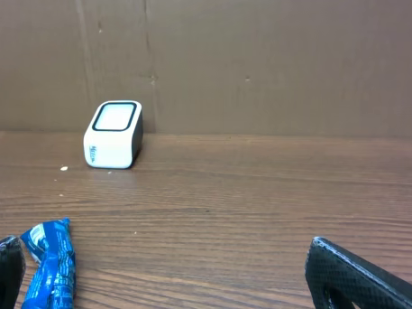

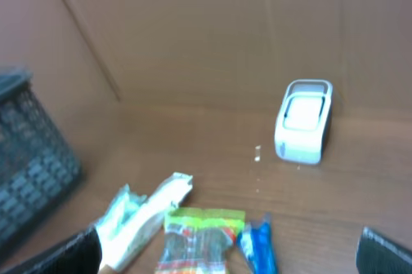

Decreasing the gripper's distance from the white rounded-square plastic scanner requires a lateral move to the right.
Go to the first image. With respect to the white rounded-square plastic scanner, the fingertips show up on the right side of the frame.
